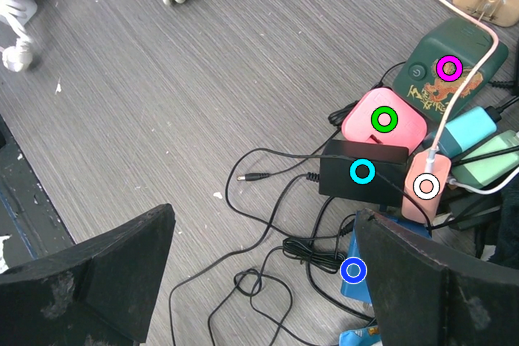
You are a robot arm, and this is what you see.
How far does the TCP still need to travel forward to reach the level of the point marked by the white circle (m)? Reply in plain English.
Roughly 0.062 metres ahead of the tips.
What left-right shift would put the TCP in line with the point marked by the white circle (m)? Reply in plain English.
0.122 metres to the right, more or less.
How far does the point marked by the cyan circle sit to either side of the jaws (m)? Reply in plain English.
0.081 metres to the right, approximately.
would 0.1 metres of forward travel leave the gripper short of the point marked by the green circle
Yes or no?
yes
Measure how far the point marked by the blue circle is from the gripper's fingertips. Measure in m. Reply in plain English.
0.128 metres.
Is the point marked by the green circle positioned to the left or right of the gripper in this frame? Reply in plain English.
Hmm, right.
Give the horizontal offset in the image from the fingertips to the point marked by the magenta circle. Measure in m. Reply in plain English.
Something like 0.137 metres to the right.
